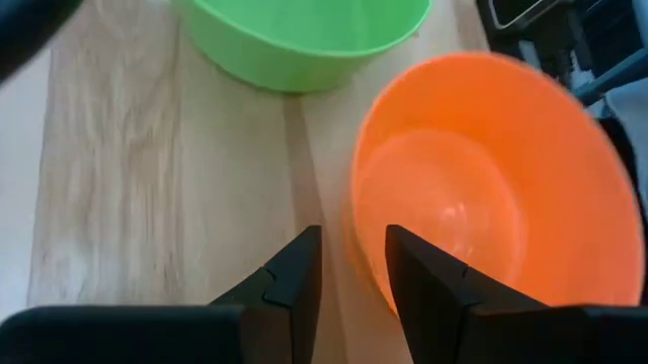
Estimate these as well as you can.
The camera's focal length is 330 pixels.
(1) Moving the green mini bowl at column 248, row 30 toward the plain red-orange round bowl at column 489, row 170: up or down, as seen in the picture?
Solution: Down.
(2) Does the plain red-orange round bowl at column 489, row 170 appear to the left or to the right of the green mini bowl at column 248, row 30 in the frame?
Solution: Right.
(3) So to get the green mini bowl at column 248, row 30 to the plain red-orange round bowl at column 489, row 170, are we moving it closer to the camera or farther from the camera?
Solution: Farther.
